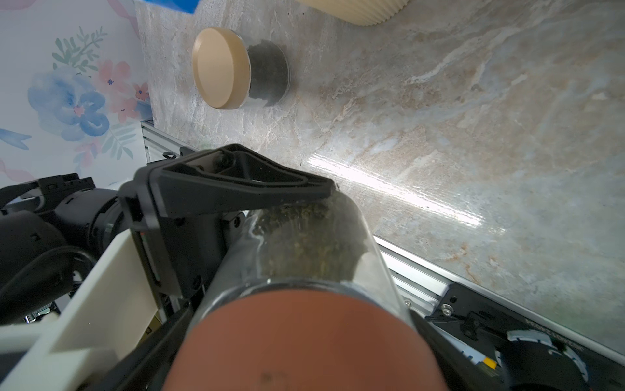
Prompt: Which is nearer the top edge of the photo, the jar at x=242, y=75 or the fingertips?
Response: the jar at x=242, y=75

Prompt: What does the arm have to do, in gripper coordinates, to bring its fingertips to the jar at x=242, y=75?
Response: 0.068 m left; 0.091 m up; 0.222 m forward

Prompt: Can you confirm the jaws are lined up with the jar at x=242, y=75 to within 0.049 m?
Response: no

